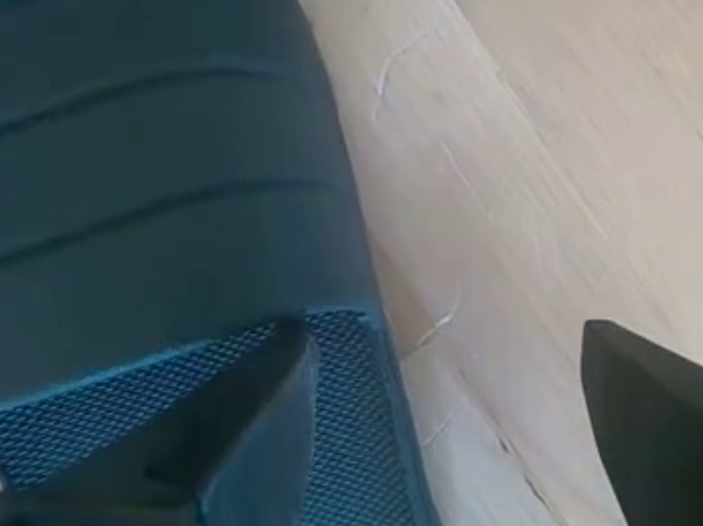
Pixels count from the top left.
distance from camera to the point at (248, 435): 67 mm
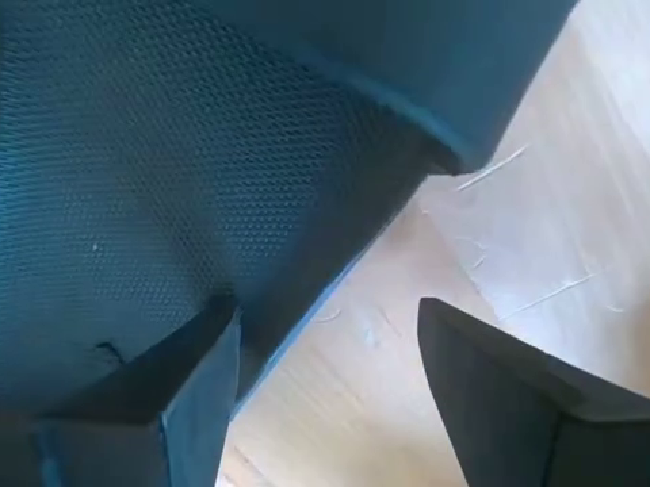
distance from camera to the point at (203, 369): 68 mm
